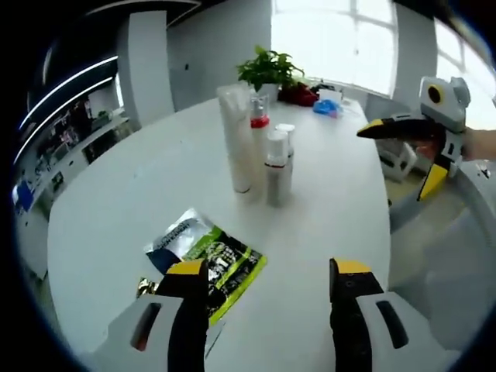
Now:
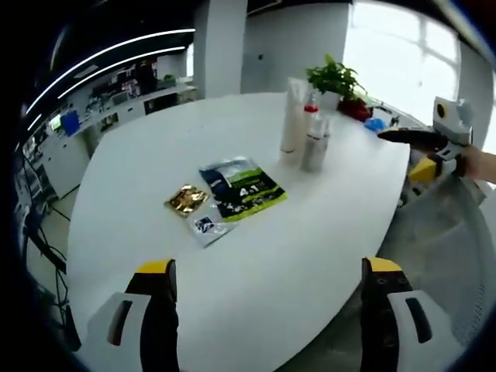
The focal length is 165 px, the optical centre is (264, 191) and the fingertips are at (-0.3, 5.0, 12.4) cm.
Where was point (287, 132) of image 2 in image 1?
[235, 168]
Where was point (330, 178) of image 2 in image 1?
[307, 205]
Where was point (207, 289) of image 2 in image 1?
out of view
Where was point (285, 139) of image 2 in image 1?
[237, 177]
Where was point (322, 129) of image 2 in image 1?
[285, 151]
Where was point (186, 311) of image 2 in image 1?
out of view
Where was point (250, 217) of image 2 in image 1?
[233, 306]
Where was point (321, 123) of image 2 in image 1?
[281, 144]
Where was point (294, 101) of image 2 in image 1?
[234, 118]
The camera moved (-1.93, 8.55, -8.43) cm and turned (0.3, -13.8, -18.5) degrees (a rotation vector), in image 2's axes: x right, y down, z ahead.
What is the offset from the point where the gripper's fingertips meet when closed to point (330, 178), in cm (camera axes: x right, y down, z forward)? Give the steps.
Match in image 1: (307, 205)
Lens distortion: small
Without the rotation = (307, 205) rotated by (-0.3, 13.8, 18.5) degrees = (345, 228)
Shift in y = 228 - 178 = 50 px
Pixels from centre = 228 - 191 = 37 px
Depth = (focal length * move down - pixels from centre * move ahead) / shift = (165 * 8.55 - 37 * (-8.43)) / 50 = (1410.75 - (-311.91)) / 50 = 1722.66 / 50 = 34.5 cm
Right of the camera ~ 14.8 cm
Down from the camera ~ -2.8 cm
From the fingertips = (right, down, depth) - fingertips = (14.8, -2.8, 34.5) - (-0.3, 5.0, 12.4) = (15.1, -7.8, 22.1) cm
Between the fingers? no
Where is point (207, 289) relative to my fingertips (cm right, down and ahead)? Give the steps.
Match in image 1: out of view, so can't triangulate
Depth ~ 15.8 cm
Right of the camera ~ -6.6 cm
Down from the camera ~ 11.4 cm
From the fingertips = (right, down, depth) - fingertips = (-6.6, 11.4, 15.8) - (-0.3, 5.0, 12.4) = (-6.3, 6.4, 3.4) cm
Between the fingers? no
